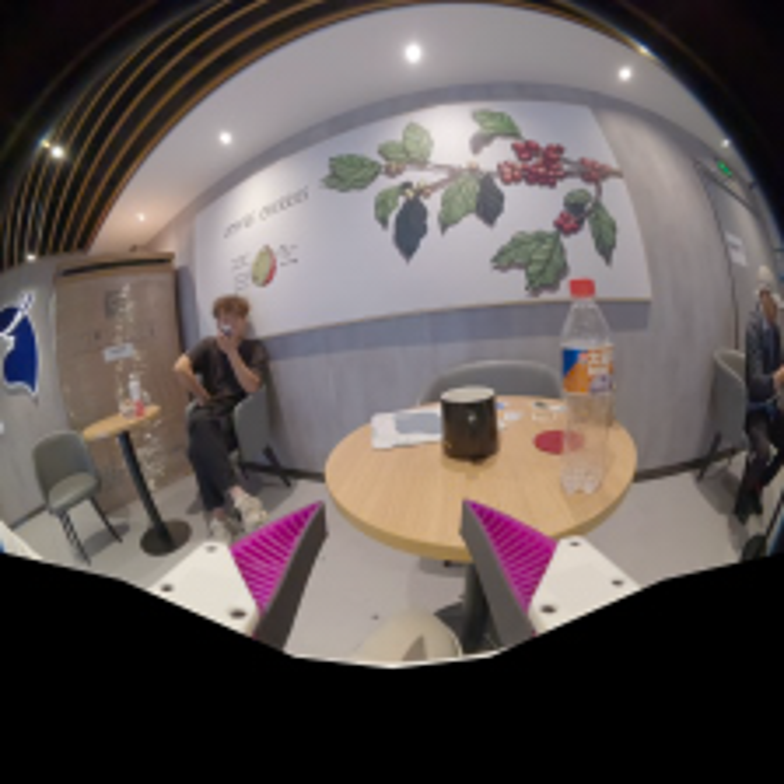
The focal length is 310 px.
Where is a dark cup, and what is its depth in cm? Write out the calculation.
Pixel: (467, 425)
Opposite edges: (442, 423), (495, 423)
Apparent size = 495 - 442 = 53 px
True size ≈ 8.1 cm
Distance = focal length × true size / apparent size = 310 × 8.1 / 53 = 47.4 cm
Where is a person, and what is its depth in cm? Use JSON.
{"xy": [225, 386], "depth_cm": 171.6}
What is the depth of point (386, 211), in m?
1.388
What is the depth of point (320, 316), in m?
1.680
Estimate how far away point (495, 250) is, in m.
1.281
